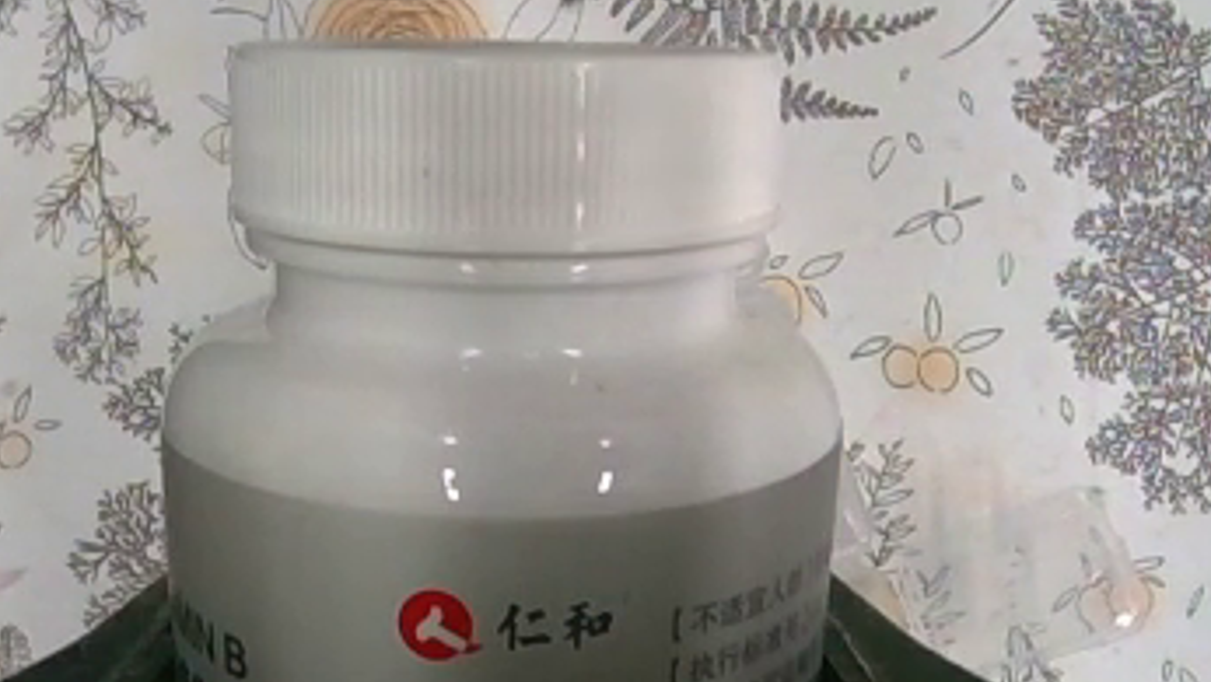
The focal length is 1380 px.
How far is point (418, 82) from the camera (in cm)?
8.1
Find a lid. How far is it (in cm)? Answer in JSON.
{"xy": [369, 145], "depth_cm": 8.2}
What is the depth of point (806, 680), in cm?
9.8
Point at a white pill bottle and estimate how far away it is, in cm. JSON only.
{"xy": [502, 477], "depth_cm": 8.1}
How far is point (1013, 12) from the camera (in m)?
0.305
